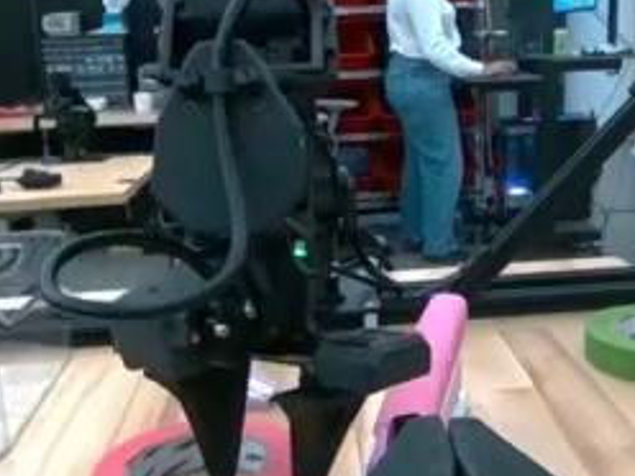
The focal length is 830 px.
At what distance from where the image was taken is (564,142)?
4.16 meters

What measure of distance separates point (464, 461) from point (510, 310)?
70.7cm

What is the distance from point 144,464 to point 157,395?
159 millimetres

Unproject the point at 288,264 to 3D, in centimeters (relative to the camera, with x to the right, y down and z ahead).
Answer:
(-1.3, 1.4, 40.0)

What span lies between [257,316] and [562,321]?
0.43 metres

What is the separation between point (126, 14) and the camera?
4979 mm

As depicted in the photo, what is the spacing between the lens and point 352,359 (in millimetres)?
370

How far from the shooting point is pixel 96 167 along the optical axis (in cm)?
246.7

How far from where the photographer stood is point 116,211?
90.07 inches

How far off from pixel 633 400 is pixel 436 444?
0.53m

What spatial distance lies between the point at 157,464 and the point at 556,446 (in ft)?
0.81

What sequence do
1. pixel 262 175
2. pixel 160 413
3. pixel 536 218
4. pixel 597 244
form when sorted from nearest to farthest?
pixel 262 175 < pixel 160 413 < pixel 536 218 < pixel 597 244

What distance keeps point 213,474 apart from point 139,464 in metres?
0.05

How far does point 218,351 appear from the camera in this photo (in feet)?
1.27

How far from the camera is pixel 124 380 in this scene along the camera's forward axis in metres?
0.68

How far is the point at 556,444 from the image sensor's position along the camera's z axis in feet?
1.69

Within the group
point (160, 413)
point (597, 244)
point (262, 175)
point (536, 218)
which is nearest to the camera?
point (262, 175)

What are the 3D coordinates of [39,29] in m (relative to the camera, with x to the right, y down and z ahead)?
(-1.584, -1.181, 5.007)

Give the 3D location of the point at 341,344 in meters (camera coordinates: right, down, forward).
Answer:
(0.012, 0.050, 0.382)

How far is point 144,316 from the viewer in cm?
35.0

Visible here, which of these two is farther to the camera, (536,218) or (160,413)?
(536,218)

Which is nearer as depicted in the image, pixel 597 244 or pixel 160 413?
pixel 160 413
